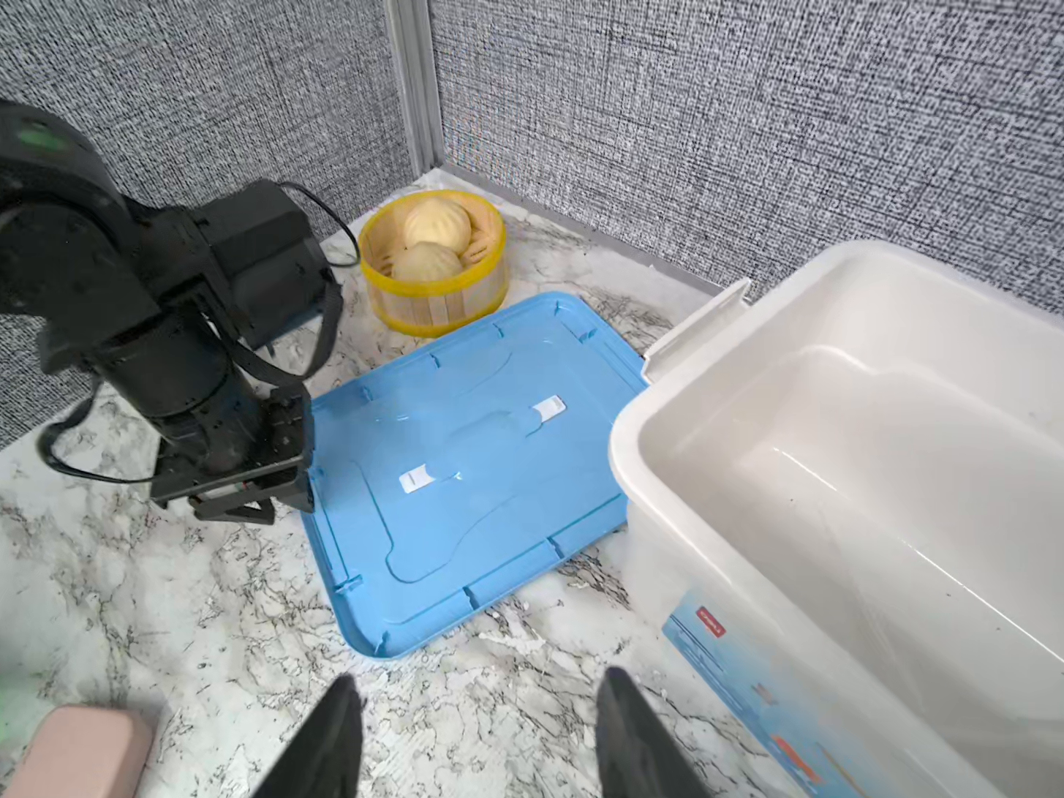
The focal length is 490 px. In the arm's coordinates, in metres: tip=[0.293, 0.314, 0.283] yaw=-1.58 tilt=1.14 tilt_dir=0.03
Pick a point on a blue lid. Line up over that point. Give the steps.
Blue lid: at (463, 483)
Spot straight below the gripper: (502, 792)
Error right in the image ≈ -0.023 m
Error up in the image ≈ 0.204 m
Image right, in the arm's axes = (cos(yaw), sin(yaw)) = (cos(-1.58), sin(-1.58)) = (-0.009, -1.000)
Image up, in the arm's axes = (-sin(yaw), cos(yaw)) = (1.000, -0.009)
Move = error right × image right + error up × image up = -0.023 × (-0.009, -1.000) + 0.204 × (1.000, -0.009) = (0.204, 0.021) m
New position = tip + move = (0.293, 0.314) + (0.204, 0.021) = (0.497, 0.335) m
Distance to move = √(0.204² + 0.021²) = 0.205 m
Lined up to begin with (within 0.02 m)? 0.205 ≥ 0.02, so no
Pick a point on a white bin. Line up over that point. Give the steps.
White bin: at (926, 684)
Spot straight below the gripper: (502, 792)
Error right in the image ≈ 0.272 m
Error up in the image ≈ 0.048 m
Image right, in the arm's axes = (cos(yaw), sin(yaw)) = (cos(-1.58), sin(-1.58)) = (-0.009, -1.000)
Image up, in the arm's axes = (-sin(yaw), cos(yaw)) = (1.000, -0.009)
Move = error right × image right + error up × image up = 0.272 × (-0.009, -1.000) + 0.048 × (1.000, -0.009) = (0.046, -0.272) m
New position = tip + move = (0.293, 0.314) + (0.046, -0.272) = (0.339, 0.042) m
Distance to move = √(0.046² + (-0.272)²) = 0.276 m
Lined up to begin with (within 0.02 m)? 0.276 ≥ 0.02, so no
